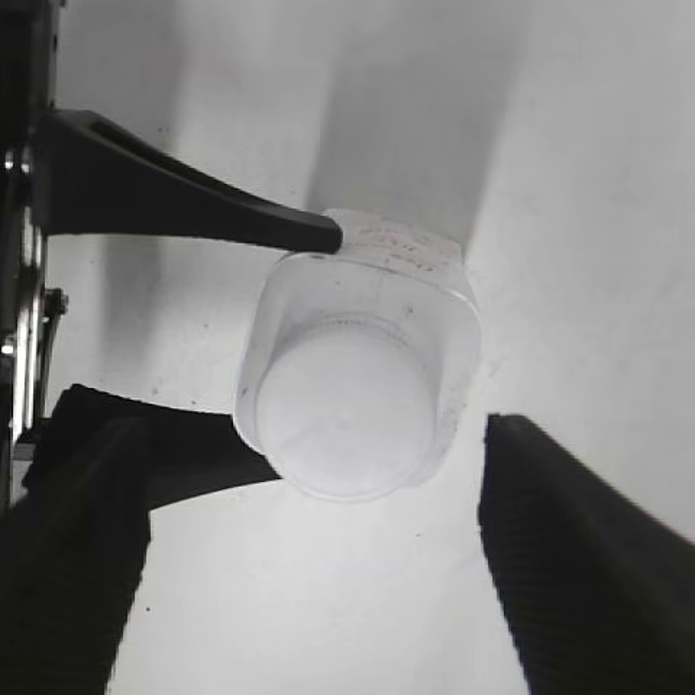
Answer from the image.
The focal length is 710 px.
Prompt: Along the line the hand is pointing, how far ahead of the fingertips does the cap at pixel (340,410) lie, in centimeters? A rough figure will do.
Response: 2

